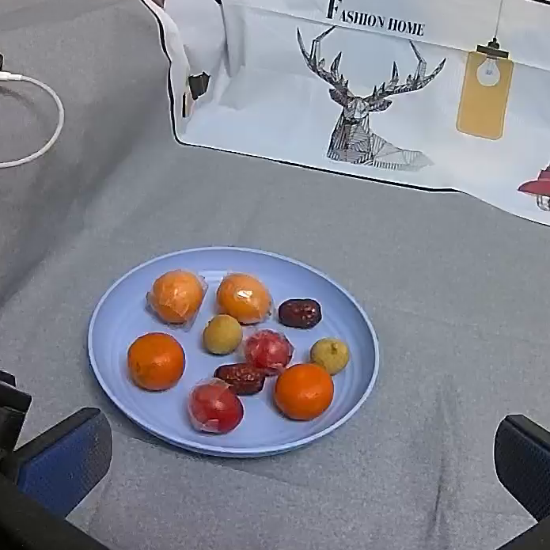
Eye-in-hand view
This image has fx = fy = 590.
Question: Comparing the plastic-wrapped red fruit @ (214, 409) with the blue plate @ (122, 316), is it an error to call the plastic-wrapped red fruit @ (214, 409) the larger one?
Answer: yes

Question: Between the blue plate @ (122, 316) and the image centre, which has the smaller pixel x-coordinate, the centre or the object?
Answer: the object

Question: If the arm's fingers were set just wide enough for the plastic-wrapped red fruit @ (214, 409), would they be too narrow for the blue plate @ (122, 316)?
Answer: yes

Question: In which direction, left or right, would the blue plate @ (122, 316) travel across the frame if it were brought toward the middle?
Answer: right

